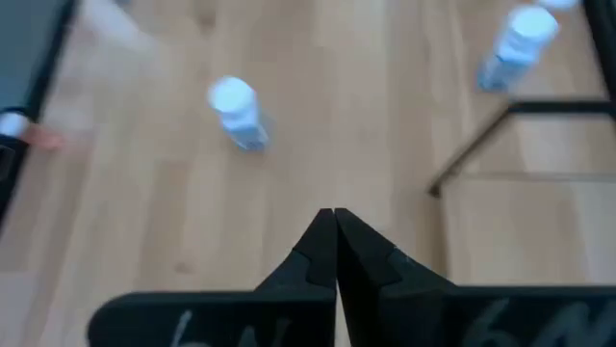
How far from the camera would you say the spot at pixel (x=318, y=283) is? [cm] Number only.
6.0
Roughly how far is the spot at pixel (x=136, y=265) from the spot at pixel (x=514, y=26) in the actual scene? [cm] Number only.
46.2
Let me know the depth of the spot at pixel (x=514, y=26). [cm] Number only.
29.5
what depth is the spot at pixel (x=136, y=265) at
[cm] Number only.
34.7
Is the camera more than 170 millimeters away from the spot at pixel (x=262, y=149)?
Yes
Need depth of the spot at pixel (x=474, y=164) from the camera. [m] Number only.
0.340
